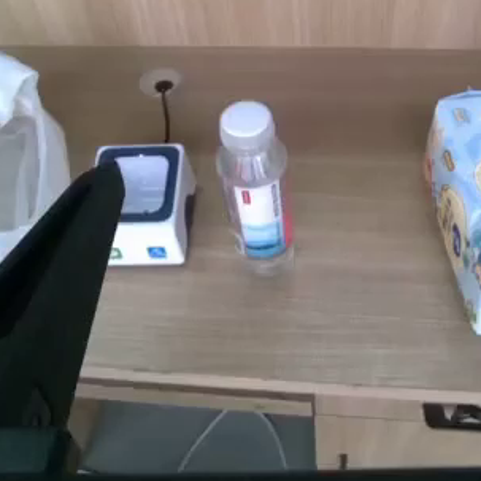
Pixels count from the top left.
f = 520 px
(1) To pick up the white cap seen at (245, 123), how wide is it across?
Solution: 38 millimeters
(2) What is the depth value of the white cap seen at (245, 123)?
Solution: 374 millimeters
(3) What gripper opening do I need for the bottle seen at (251, 153)?
Solution: 46 millimeters
